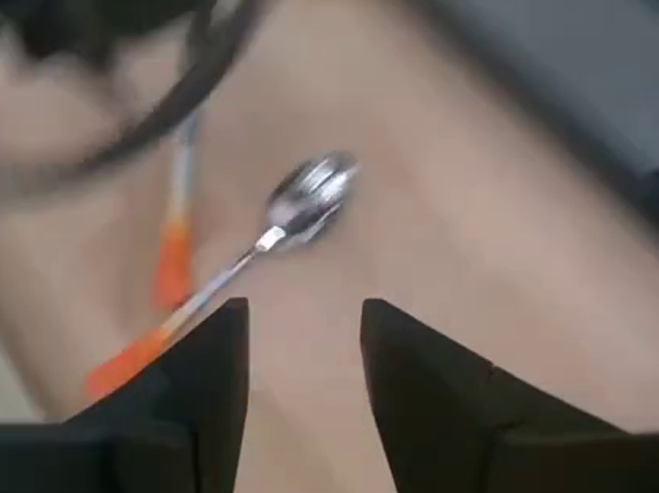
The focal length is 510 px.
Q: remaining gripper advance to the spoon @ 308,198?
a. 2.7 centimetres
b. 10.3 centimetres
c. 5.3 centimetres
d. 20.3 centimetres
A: d
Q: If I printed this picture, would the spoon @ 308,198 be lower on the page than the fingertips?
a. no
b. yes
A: a
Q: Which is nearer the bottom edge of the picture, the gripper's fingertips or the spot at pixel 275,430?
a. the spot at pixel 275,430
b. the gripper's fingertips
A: a
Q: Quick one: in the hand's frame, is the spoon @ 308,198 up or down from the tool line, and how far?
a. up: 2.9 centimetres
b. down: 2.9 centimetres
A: b
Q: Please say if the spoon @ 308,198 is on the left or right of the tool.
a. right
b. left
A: a
